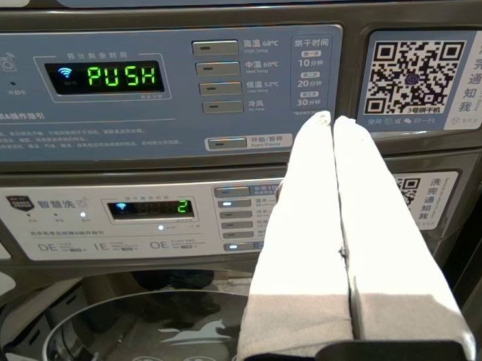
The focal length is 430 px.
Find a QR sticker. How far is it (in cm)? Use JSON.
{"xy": [414, 66], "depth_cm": 28.9}
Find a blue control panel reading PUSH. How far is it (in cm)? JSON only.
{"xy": [160, 93], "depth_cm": 27.8}
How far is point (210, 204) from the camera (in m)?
0.361
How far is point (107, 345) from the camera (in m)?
0.605
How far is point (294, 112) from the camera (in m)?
0.299
